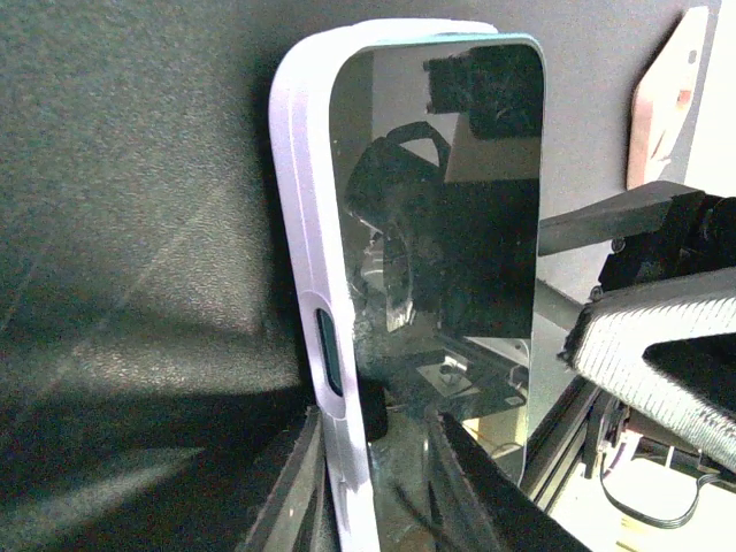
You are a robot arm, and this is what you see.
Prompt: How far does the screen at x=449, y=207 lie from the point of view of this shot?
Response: The screen at x=449, y=207 sits about 9.1 centimeters away.

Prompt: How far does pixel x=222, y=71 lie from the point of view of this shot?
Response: Pixel x=222, y=71 sits about 6.6 centimeters away.

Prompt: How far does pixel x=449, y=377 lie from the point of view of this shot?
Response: Pixel x=449, y=377 sits about 10.6 centimeters away.

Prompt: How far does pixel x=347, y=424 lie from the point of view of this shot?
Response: Pixel x=347, y=424 sits about 8.8 centimeters away.

